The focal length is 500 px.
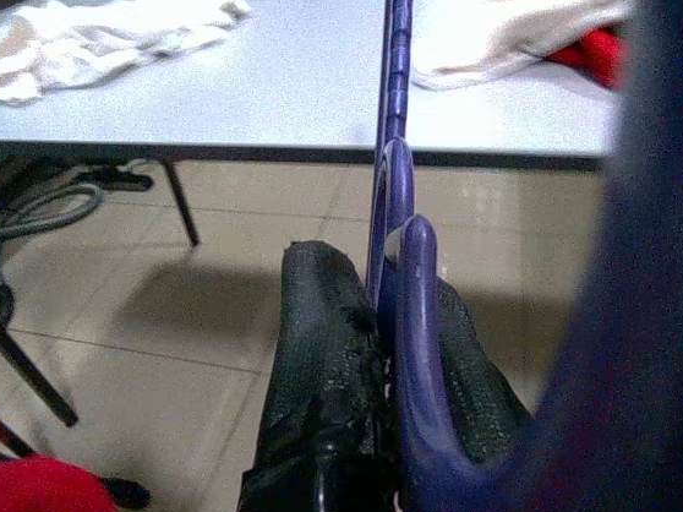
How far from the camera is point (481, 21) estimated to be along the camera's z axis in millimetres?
404

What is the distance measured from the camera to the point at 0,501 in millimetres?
285

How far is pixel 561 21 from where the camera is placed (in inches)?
14.19

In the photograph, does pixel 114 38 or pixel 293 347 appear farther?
pixel 114 38

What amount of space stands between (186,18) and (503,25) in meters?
0.341

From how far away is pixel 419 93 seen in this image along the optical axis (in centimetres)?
37.8

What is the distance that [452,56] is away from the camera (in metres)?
0.393

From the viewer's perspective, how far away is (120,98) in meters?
0.441

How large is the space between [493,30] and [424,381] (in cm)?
39.9

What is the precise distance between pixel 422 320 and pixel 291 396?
2.0 cm

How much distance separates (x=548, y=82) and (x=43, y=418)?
107.7cm

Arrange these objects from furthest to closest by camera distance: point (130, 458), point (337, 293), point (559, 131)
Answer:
point (130, 458) → point (559, 131) → point (337, 293)

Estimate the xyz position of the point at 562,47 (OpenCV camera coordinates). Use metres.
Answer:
(0.167, -0.158, 0.374)

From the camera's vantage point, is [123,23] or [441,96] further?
[123,23]

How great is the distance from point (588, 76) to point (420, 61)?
12.7 cm

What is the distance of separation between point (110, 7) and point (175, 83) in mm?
154

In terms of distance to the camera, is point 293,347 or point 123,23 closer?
point 293,347

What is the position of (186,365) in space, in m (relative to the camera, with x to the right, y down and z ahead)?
(-0.327, 0.232, 1.051)

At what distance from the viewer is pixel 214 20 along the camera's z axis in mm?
560

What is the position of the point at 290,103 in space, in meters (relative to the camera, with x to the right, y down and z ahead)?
(-0.040, -0.120, 0.391)

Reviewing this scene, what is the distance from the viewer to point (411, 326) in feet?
0.216

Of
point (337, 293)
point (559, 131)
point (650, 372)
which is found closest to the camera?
point (650, 372)

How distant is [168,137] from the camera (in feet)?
1.218
